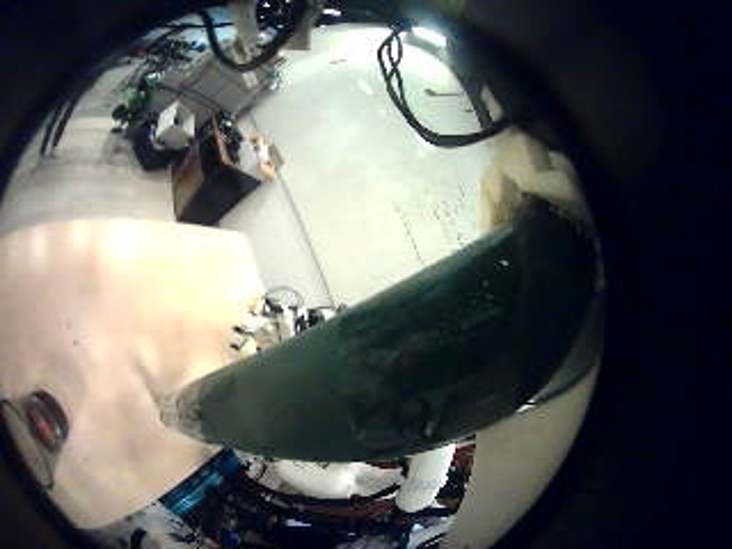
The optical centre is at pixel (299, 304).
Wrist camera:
The distance from the camera to the spot at (191, 248) comes out to 538 millimeters.
The spot at (174, 252) sits 478 millimeters from the camera.
In this image, the depth of the spot at (390, 181) is roughly 845 millimeters.
The spot at (177, 213) lies at roughly 1162 millimeters from the camera.
The z-distance from the camera to the spot at (257, 259) is 1371 millimeters.
